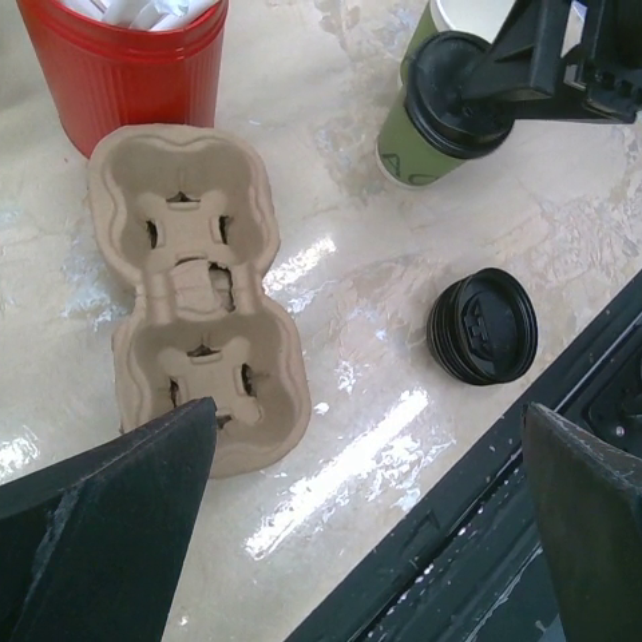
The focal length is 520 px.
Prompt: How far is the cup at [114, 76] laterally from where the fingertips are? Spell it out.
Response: Fourteen centimetres to the left

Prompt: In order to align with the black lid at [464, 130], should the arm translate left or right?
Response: Right

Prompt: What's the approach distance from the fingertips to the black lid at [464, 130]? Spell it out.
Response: Twenty-six centimetres

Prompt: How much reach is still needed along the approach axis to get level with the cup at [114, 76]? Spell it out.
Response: Twenty centimetres

